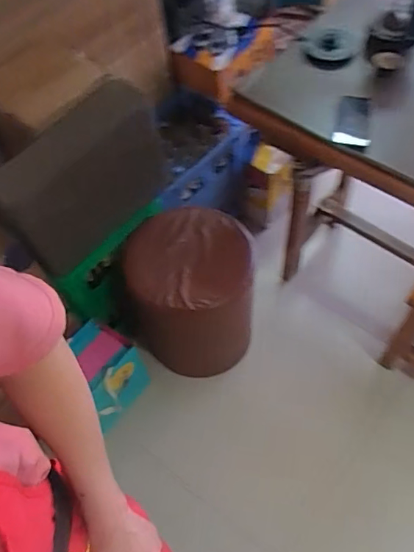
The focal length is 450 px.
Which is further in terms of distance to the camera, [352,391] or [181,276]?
[352,391]

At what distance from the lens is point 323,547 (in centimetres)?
171.1

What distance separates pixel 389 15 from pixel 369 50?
0.114 meters

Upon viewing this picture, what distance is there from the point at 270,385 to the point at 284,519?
22.67 inches

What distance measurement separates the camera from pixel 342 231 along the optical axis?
5.822 ft

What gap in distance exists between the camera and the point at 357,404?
188.6cm

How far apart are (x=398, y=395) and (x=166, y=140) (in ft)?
4.395

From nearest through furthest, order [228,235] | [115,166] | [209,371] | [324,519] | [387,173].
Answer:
[387,173]
[115,166]
[228,235]
[209,371]
[324,519]

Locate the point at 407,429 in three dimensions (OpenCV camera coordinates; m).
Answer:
(0.844, 0.647, 1.791)

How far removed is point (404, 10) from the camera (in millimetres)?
1287

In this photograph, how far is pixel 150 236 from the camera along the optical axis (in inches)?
51.86

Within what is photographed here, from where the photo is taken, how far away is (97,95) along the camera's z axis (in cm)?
103.6

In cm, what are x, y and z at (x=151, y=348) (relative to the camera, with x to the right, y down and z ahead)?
(-19.4, 26.0, 158.3)

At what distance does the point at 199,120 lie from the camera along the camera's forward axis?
163.5cm

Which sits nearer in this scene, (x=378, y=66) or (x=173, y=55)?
(x=378, y=66)

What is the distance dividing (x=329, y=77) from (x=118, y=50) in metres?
0.548

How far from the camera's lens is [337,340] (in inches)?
72.52

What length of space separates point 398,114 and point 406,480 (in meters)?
1.428

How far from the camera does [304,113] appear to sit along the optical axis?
1290mm

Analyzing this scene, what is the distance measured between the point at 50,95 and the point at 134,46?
0.330 meters

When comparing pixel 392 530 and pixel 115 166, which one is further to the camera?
pixel 392 530

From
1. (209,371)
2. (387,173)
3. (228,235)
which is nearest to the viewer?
(387,173)

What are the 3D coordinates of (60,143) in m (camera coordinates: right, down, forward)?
(-0.318, -0.279, 1.068)
